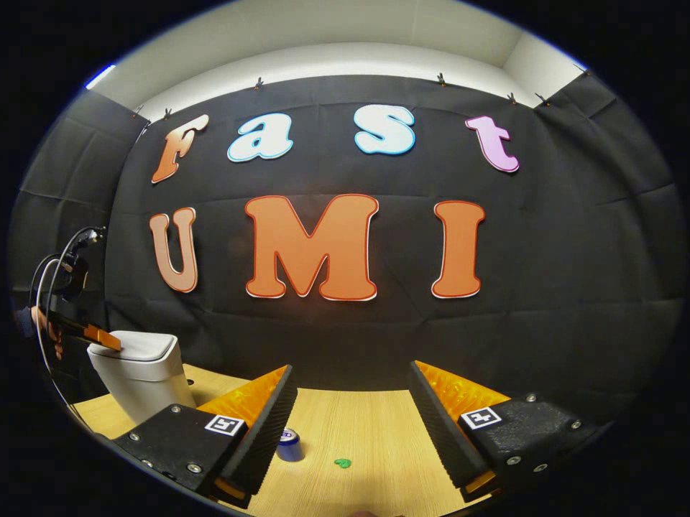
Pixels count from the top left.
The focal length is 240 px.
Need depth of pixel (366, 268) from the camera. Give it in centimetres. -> Depth: 58.7 centimetres.
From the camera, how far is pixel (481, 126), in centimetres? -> 62.0 centimetres.
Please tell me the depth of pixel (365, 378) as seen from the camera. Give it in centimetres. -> Roughly 61.7 centimetres from the viewpoint.
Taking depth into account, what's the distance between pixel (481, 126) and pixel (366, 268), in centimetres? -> Roughly 74.7 centimetres in a straight line.
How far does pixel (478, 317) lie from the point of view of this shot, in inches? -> Approximately 23.0 inches.
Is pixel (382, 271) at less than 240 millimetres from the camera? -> no
